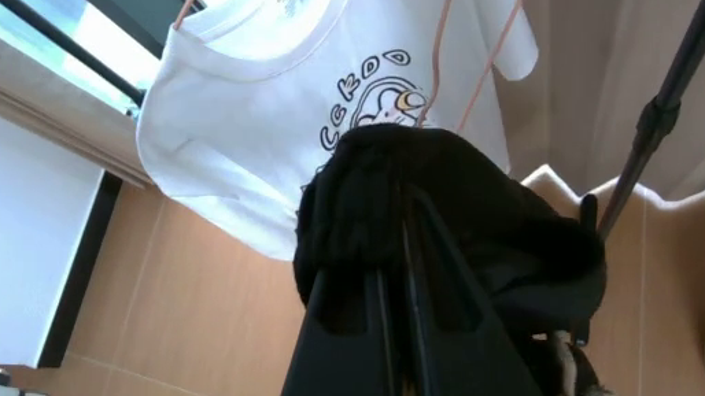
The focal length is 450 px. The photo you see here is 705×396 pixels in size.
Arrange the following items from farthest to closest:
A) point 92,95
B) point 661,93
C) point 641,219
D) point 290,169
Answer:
point 92,95, point 641,219, point 290,169, point 661,93

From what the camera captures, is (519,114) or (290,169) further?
(519,114)

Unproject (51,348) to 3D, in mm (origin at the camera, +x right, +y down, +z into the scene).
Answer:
(-1104, 554, 1600)

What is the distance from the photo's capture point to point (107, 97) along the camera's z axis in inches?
62.11

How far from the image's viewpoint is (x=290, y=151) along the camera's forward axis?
556mm

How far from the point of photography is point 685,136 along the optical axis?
2.961 ft

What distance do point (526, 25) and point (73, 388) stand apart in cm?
192.4

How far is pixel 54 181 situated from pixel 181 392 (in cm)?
84.1

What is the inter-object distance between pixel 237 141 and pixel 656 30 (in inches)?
23.39

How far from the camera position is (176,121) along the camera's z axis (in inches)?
17.43

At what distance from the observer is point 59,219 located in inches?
61.15

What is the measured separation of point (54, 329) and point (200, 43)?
64.95 inches

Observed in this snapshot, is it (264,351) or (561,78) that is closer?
(561,78)

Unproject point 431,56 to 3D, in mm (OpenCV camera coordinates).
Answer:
(100, -178, 570)

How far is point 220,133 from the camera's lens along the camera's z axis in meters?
0.480

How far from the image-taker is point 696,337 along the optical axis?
3.448 feet

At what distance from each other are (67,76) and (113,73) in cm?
22.2

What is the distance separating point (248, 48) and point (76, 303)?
5.415ft

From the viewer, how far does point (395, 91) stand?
64.3 centimetres

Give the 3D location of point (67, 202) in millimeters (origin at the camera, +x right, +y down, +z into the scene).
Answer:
(-1009, 15, 1569)

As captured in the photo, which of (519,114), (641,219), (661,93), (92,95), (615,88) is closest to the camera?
(661,93)

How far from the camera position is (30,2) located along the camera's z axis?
1.259 meters
